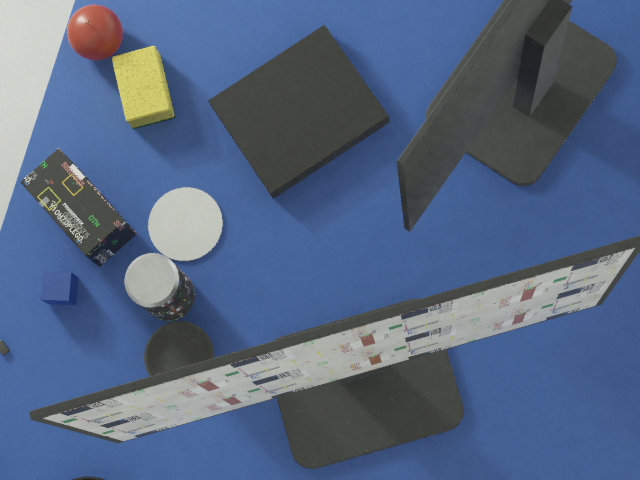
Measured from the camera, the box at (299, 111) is 1.81m away.
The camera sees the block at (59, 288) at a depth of 1.78m.
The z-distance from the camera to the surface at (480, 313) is 1.41m.
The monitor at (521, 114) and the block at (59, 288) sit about 0.63m from each other.
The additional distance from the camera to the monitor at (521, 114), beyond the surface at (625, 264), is 0.44m.
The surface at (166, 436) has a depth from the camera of 1.77m.
